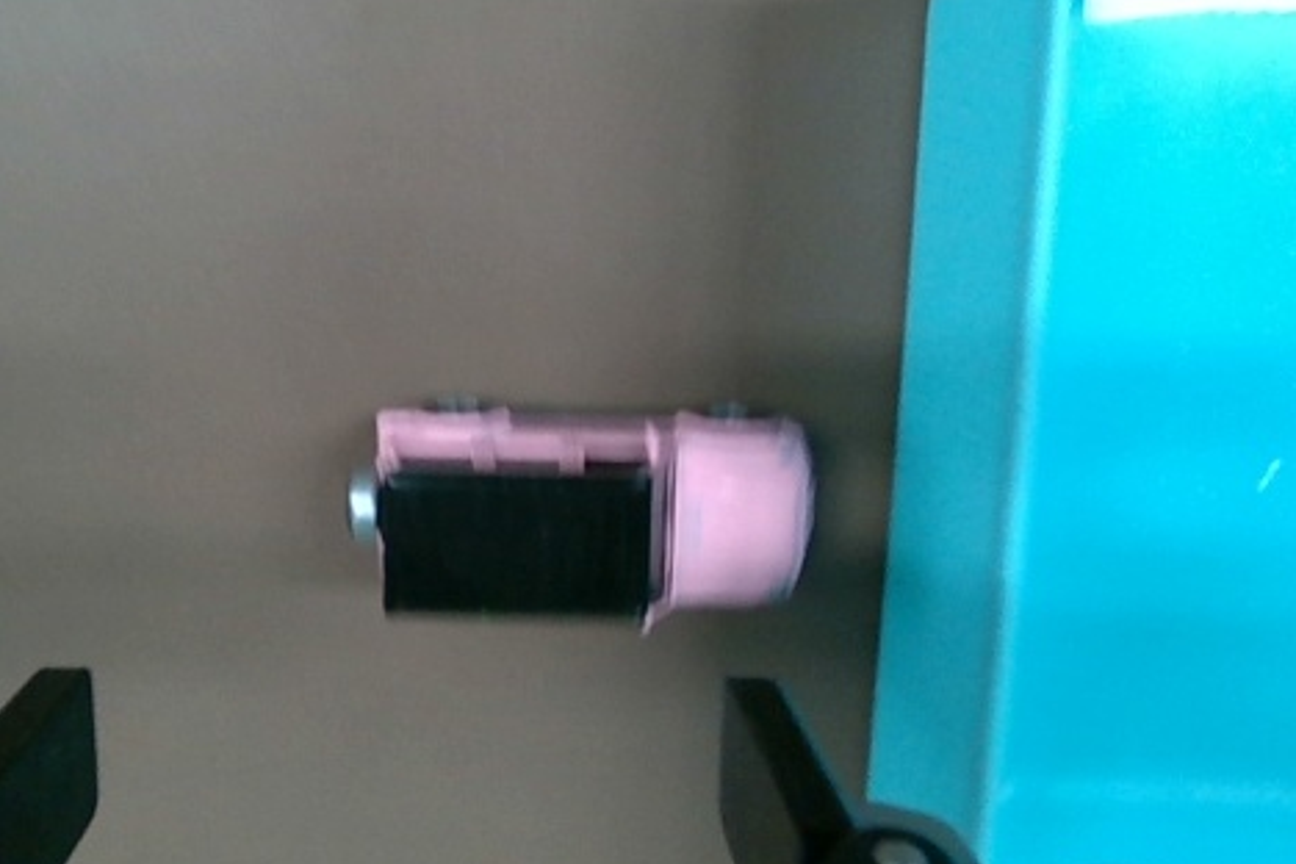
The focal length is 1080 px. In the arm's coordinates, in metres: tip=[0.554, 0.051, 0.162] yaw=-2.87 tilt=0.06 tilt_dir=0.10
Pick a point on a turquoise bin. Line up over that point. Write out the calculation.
Turquoise bin: pixel (1125, 674)
Spot straight below the gripper: (465, 497)
Gap right in the image ≈ 0.190 m
Gap up in the image ≈ -0.066 m
Image right, in the arm's axes = (cos(yaw), sin(yaw)) = (cos(-2.87), sin(-2.87)) = (-0.963, -0.268)
Image up, in the arm's axes = (-sin(yaw), cos(yaw)) = (0.268, -0.963)
Move = gap right × image right + gap up × image up = 0.190 × (-0.963, -0.268) + (-0.066) × (0.268, -0.963) = (-0.201, 0.013) m
Target = tip + move = (0.554, 0.051) + (-0.201, 0.013) = (0.353, 0.064) m
Length of the move = √((-0.201)² + 0.013²) = 0.201 m
Lined up before moving (within 0.02 m)? 0.201 ≥ 0.02, so no
